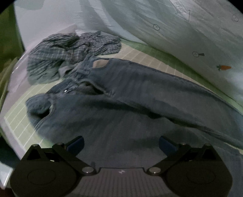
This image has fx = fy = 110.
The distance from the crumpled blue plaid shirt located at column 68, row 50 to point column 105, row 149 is 13.5 inches.
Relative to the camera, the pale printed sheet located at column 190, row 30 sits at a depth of 10.2 inches.
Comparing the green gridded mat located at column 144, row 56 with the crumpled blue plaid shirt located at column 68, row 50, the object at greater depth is the green gridded mat.
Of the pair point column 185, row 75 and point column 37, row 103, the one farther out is point column 185, row 75.
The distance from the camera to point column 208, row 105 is 12.6 inches.
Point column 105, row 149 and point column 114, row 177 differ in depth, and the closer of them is point column 114, row 177.
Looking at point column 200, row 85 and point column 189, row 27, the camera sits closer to point column 189, row 27.
